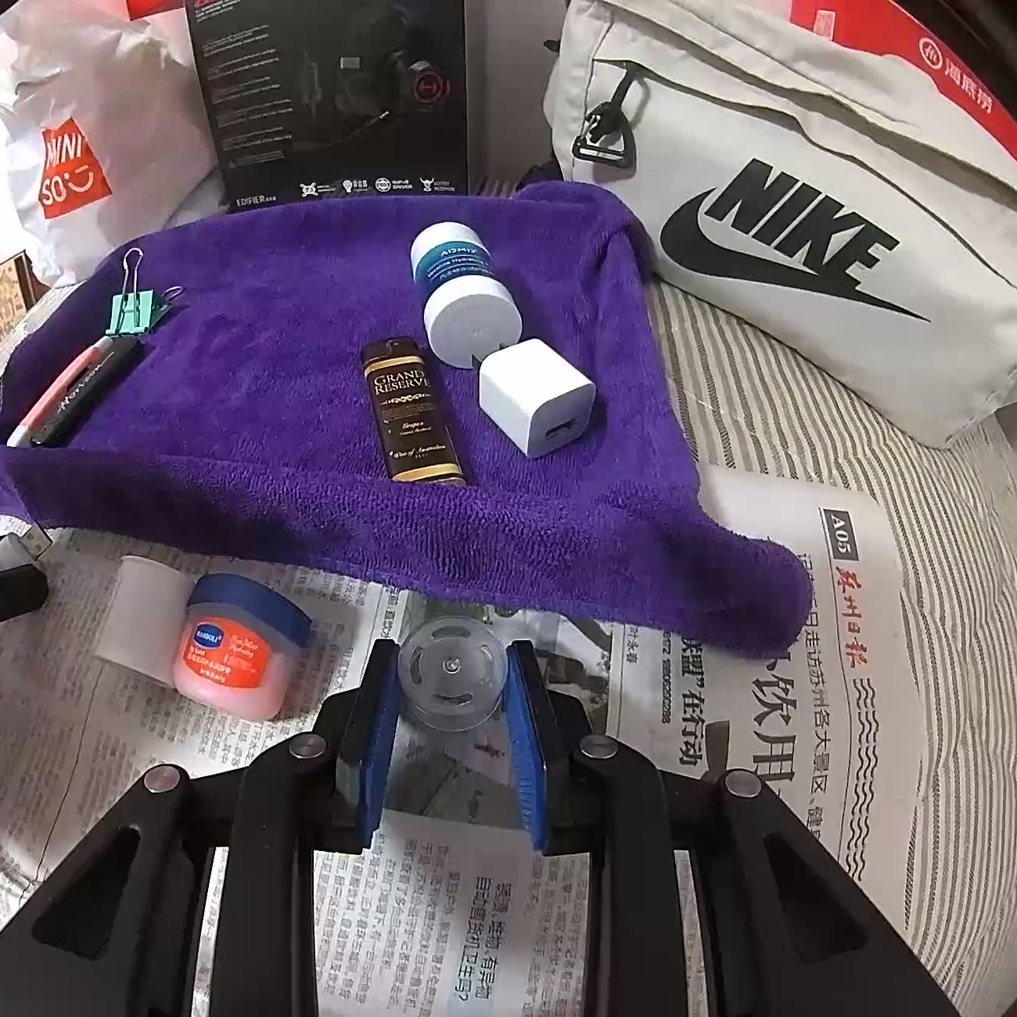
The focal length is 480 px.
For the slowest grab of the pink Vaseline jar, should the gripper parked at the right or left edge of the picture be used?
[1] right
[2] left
1
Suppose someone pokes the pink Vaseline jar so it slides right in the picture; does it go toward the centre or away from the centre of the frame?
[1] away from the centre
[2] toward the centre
2
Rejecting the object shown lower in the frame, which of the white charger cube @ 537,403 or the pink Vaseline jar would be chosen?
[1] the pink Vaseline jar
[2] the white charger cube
2
